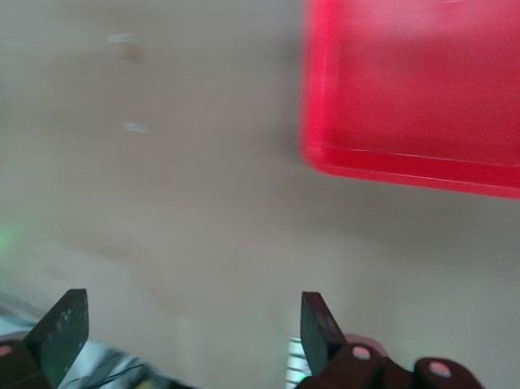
(1) Tell the distance of the fingers tips to the red tray near (407, 166).
Solution: 33.7 cm.
